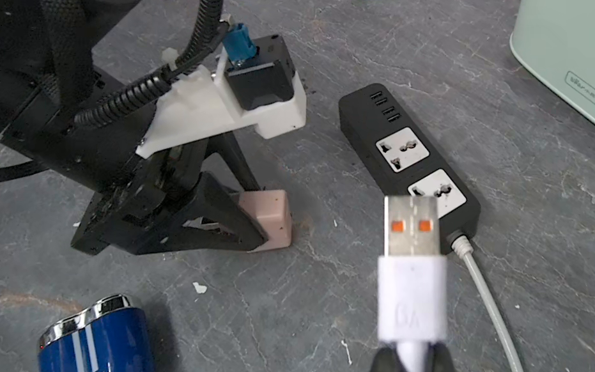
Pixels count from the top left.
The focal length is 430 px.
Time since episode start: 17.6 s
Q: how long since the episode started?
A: It has been 17.6 s since the episode started.
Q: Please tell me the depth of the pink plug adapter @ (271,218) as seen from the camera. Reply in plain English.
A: It's about 326 millimetres away.
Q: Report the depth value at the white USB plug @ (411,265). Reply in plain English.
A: Estimated at 89 millimetres.
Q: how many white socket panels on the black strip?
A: There are two white socket panels on the black strip.
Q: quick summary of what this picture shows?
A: A white USB plug is held up in front of a black power strip on a grey surface, with a black robot gripper holding a pinkish block at left and parts of a blue object and a pale green object at the edges.
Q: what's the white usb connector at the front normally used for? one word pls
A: Charging
